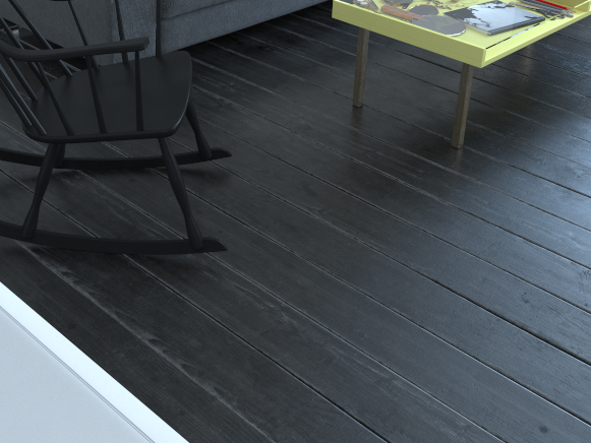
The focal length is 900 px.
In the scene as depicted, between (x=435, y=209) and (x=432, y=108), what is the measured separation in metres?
0.70

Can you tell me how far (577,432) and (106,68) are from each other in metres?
1.56

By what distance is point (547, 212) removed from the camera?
2.71m

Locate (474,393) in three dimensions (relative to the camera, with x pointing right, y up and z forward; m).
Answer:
(0.39, -0.37, 2.06)

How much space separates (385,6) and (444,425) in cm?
991

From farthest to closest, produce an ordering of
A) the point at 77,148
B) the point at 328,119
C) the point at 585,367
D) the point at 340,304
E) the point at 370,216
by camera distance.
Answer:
the point at 328,119 > the point at 77,148 > the point at 370,216 > the point at 340,304 > the point at 585,367

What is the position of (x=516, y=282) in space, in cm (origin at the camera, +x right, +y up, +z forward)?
(57, -15, 241)

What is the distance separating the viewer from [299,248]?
249 centimetres

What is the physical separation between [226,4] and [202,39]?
172 millimetres

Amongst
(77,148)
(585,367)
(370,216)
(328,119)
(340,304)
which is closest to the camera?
(585,367)

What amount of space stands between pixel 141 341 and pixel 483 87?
73.8 inches

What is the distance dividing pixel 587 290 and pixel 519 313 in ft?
0.75

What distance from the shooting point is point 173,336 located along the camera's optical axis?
2157 mm

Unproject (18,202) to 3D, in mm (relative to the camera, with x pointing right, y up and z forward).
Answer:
(-811, 53, 2603)

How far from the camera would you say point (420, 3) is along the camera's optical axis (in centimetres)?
1116

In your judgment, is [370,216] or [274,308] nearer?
[274,308]

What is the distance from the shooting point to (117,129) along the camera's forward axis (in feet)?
7.31

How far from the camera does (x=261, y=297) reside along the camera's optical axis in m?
2.30

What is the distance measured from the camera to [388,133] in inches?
121

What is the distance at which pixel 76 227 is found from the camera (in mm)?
2514

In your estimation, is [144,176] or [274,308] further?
[144,176]

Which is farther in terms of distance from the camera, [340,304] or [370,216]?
[370,216]

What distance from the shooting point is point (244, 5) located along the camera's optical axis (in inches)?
141
